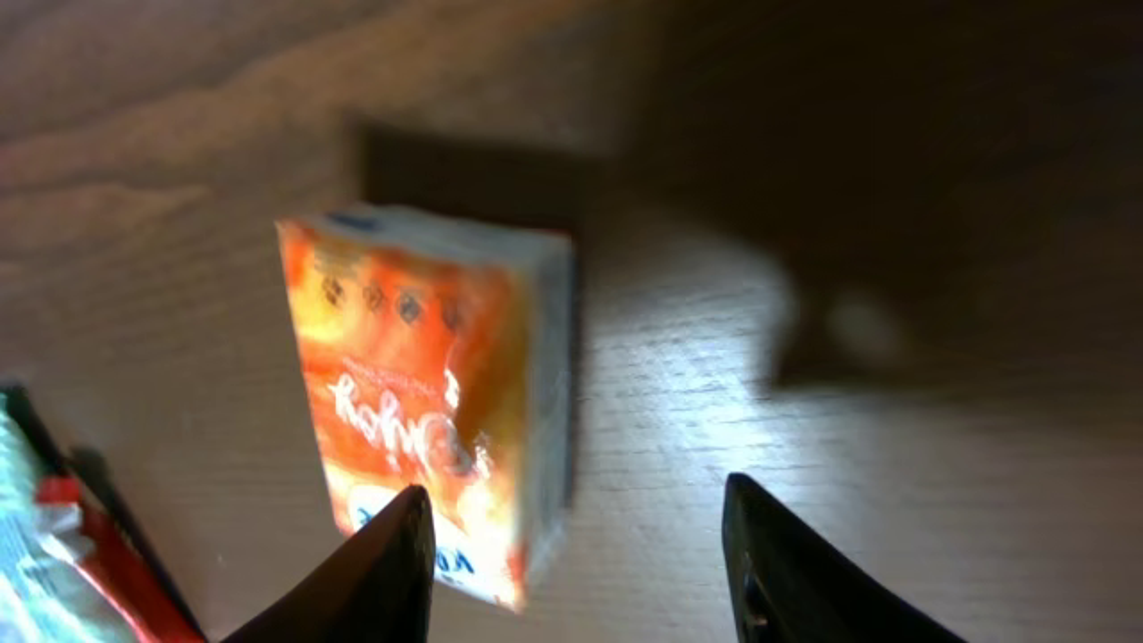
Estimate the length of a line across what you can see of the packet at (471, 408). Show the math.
Physical size ≈ 5.3 cm
Edge pixels: (309, 405), (568, 410)
Size in pixels = √((568 - 309)² + (410 - 405)²) = 259 px
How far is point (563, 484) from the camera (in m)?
0.14
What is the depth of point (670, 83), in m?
0.09
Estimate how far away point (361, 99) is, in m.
0.12
